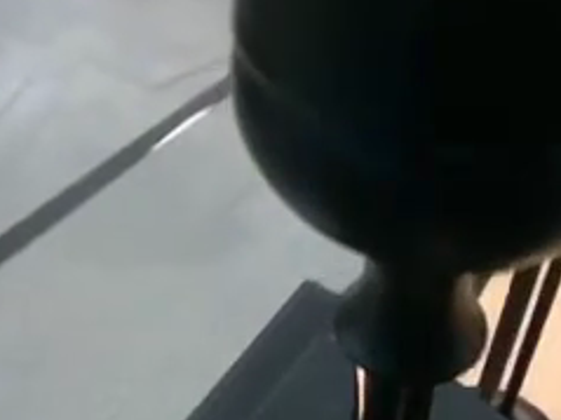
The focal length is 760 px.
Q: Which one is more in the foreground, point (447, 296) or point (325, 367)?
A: point (447, 296)
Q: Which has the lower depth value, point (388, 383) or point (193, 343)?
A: point (388, 383)
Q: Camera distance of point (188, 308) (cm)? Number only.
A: 159.8
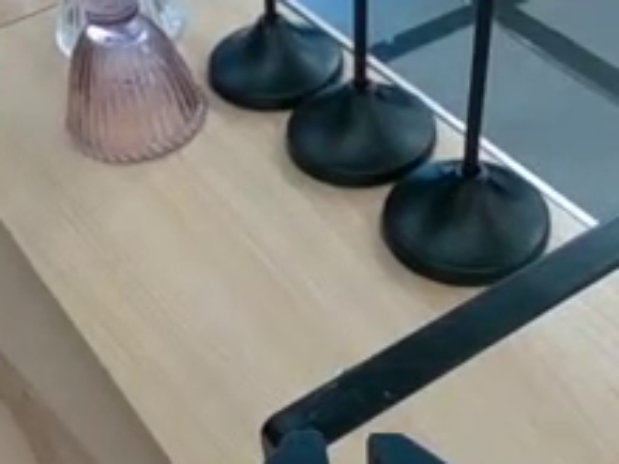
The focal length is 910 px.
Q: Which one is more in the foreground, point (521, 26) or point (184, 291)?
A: point (184, 291)
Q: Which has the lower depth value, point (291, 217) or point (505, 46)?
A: point (291, 217)
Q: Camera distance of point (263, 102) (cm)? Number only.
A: 44.9
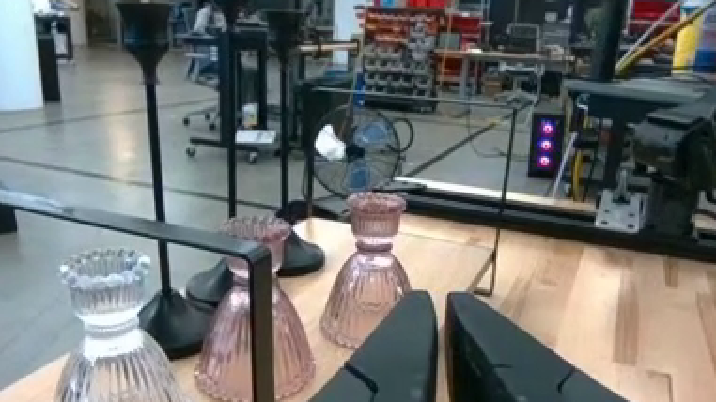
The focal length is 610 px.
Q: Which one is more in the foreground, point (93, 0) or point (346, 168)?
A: point (346, 168)
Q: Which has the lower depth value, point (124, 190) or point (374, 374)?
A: point (374, 374)
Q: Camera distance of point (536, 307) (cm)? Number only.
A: 45.9
